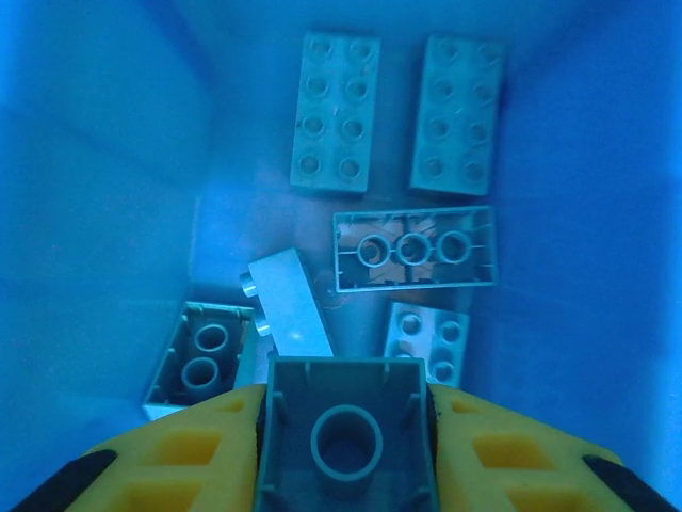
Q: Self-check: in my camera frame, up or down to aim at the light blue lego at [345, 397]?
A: up
